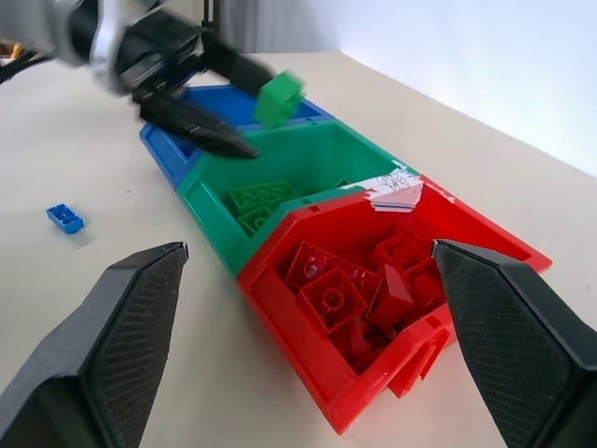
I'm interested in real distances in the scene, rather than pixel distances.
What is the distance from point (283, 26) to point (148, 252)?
1190 mm

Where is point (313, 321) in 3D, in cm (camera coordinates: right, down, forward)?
(0.9, 5.7, 22.2)

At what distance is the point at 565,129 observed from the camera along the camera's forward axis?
597 millimetres

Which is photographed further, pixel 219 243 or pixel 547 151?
pixel 547 151

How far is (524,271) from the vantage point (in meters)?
0.07

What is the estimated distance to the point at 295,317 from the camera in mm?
227

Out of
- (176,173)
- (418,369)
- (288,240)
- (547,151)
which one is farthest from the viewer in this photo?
(547,151)

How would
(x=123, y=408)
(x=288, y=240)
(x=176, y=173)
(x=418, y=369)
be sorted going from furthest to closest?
1. (x=176, y=173)
2. (x=288, y=240)
3. (x=418, y=369)
4. (x=123, y=408)

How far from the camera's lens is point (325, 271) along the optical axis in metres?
0.25

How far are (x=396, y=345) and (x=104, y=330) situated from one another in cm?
16.0

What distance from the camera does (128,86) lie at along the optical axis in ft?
0.75

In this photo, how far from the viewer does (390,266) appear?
266 millimetres

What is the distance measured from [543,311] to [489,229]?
23.5 cm

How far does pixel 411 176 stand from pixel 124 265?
0.916ft

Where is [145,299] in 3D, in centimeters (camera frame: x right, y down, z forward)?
(-3.1, 1.5, 7.5)

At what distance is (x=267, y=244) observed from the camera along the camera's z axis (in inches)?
10.01

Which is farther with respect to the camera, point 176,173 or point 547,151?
point 547,151

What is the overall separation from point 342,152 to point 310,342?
0.705 feet

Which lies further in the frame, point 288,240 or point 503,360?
point 288,240

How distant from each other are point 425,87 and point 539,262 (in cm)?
62.2

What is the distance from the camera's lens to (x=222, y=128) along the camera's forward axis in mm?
231

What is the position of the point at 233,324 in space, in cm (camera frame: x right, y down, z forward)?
(-4.5, 7.0, 26.1)

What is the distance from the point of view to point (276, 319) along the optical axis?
0.23 meters
